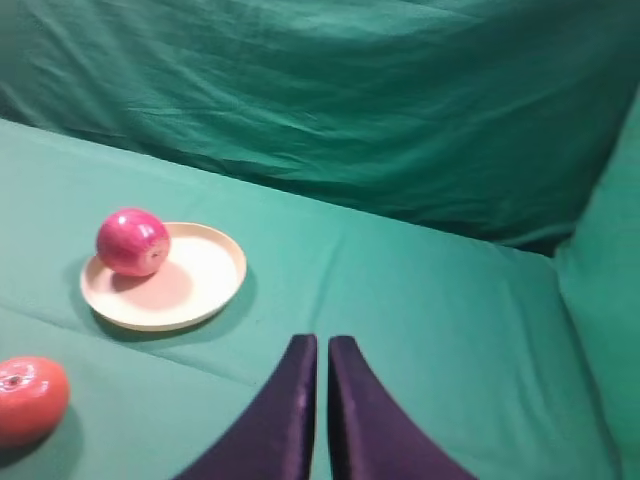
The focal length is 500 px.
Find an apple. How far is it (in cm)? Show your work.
Location: (133, 241)
Opposite edges: (120, 275), (146, 211)
Size in pixels = sqrt((146 - 120)^2 + (275 - 211)^2) = 69 px
Actual size: about 7.9 cm
Distance = focal length * actual size / size in pixels = 500 * 7.9 / 69 = 57.2 cm
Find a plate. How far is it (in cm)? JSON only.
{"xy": [200, 289], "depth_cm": 59.7}
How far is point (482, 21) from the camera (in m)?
0.626
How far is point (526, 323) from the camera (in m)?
0.618
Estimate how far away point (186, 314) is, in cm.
56.0
